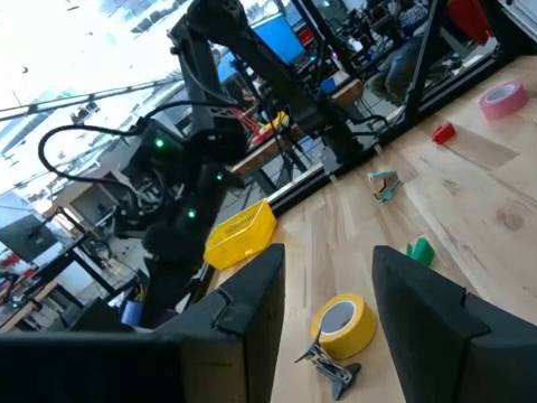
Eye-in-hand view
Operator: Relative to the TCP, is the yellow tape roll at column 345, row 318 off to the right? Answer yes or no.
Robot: Yes.
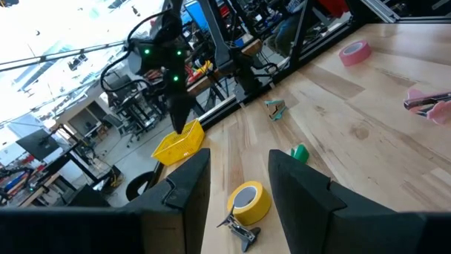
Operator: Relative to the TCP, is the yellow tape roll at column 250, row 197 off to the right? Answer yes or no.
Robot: Yes.
